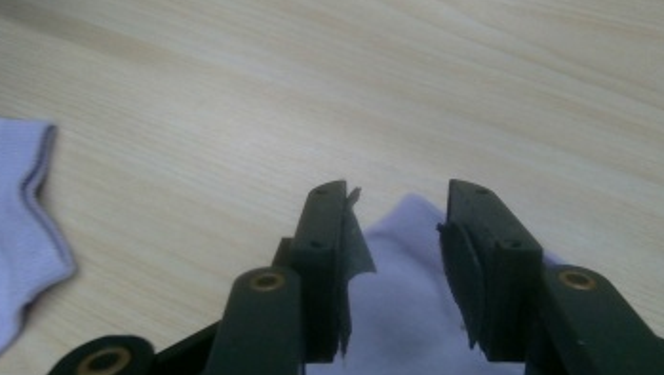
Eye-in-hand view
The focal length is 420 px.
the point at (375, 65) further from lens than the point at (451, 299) Yes
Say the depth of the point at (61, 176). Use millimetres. 168
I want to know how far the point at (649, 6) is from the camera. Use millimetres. 157
